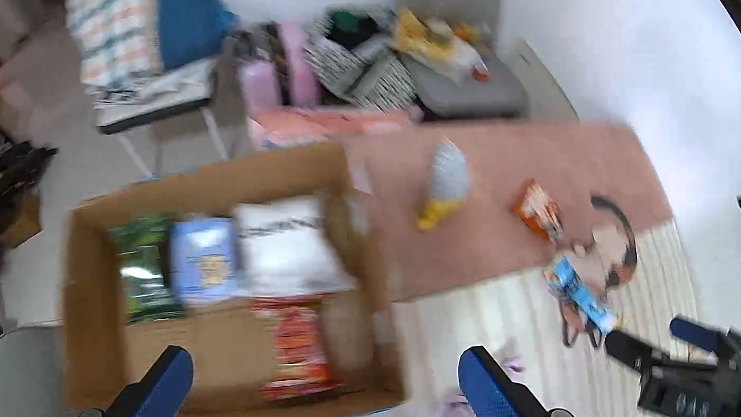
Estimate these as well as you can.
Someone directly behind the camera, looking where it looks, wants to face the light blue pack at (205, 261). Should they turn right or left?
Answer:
Left
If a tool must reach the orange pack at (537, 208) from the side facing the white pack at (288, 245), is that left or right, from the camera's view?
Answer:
Left
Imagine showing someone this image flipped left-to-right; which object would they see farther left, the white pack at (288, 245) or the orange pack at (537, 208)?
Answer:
The orange pack
